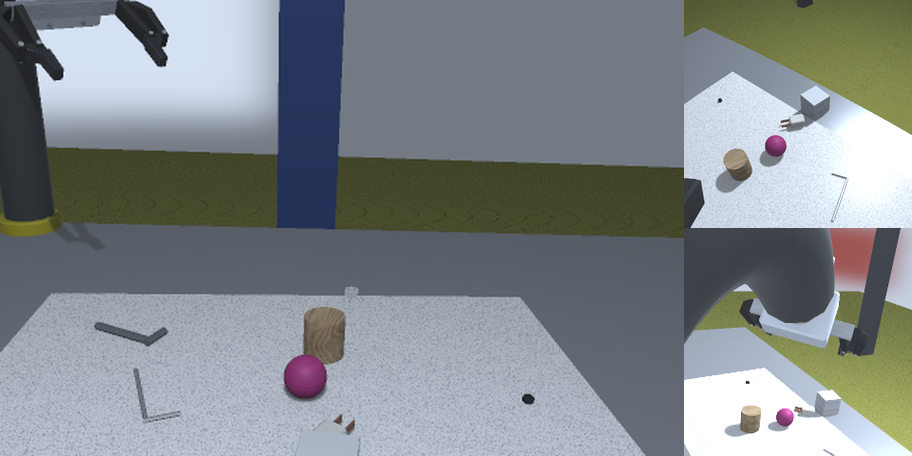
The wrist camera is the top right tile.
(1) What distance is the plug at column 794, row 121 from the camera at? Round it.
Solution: Estimated at 46 centimeters.
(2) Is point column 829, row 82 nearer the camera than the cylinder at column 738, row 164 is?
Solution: nope
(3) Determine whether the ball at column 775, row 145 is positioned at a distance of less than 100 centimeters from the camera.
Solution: yep
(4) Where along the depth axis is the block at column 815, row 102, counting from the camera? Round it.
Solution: Around 46 centimeters.
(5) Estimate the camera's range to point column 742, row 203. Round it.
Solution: About 37 centimeters.
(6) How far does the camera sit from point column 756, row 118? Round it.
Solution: About 50 centimeters from the camera.
